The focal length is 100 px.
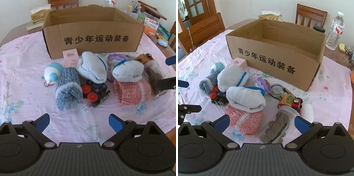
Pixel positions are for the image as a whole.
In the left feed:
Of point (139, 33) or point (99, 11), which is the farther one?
point (99, 11)

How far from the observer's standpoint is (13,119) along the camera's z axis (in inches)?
6.83

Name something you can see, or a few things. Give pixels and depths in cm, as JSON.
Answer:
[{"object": "pink card box", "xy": [70, 57], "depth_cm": 24.0}, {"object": "open cardboard box", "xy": [94, 39], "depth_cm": 24.9}, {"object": "blue-white bottle toy", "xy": [53, 71], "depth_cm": 20.0}, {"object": "pink sock roll", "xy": [132, 93], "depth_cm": 18.7}, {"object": "blue-grey sock roll", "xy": [68, 88], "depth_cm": 16.6}]

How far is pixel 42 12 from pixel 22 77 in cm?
44.3

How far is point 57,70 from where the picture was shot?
20.3cm

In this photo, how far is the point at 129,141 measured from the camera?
0.059 m

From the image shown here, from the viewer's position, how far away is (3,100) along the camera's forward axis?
196 mm

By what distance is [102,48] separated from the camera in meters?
0.282

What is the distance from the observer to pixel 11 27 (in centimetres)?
92.1

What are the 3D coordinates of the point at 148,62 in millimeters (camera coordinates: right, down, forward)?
(161, -67, 225)

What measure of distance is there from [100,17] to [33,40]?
0.315m

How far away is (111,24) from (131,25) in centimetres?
6.2

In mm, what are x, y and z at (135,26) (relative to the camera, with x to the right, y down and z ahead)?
(139, -175, 225)

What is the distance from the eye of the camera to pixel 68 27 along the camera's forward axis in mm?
205

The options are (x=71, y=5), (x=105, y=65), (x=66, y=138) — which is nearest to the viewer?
(x=66, y=138)

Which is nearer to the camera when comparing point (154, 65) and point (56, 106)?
point (56, 106)

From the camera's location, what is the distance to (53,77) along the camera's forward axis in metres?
0.199

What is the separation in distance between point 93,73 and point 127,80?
0.065 meters
